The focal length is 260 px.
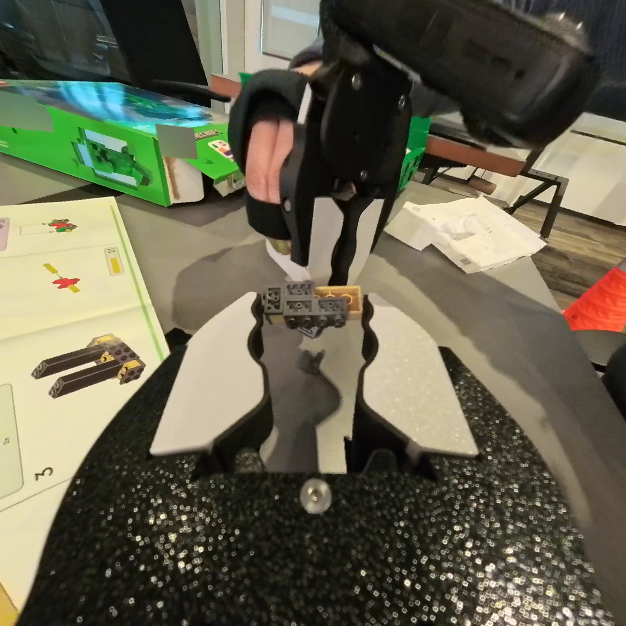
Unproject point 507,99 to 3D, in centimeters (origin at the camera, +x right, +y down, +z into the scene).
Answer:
(6.3, -6.9, 8.5)

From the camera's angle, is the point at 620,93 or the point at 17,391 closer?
the point at 17,391

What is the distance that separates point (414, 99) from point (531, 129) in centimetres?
15.4

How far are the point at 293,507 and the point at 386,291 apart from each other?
0.26 meters

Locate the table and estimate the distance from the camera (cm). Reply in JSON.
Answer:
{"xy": [216, 271], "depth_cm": 26.1}

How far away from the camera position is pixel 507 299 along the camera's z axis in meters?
0.32

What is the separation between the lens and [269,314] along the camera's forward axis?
0.13m

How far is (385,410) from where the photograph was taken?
0.230 feet

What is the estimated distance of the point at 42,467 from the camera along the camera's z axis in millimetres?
125

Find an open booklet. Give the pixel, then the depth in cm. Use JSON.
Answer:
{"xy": [67, 305], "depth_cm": 19.7}

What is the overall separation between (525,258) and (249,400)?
0.51 m

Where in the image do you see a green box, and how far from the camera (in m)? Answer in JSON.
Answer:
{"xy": [111, 149], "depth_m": 0.297}

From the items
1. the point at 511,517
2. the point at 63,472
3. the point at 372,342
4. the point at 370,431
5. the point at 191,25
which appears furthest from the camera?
the point at 191,25

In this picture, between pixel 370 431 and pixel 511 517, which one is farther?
pixel 370 431

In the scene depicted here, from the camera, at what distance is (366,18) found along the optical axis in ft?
0.36

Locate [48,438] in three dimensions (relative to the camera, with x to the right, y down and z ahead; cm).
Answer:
(-13.2, 6.3, 13.1)

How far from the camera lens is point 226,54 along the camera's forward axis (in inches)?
121.89

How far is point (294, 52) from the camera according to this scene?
3.21m

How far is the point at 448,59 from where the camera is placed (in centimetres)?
9.3

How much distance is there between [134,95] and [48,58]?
3479mm
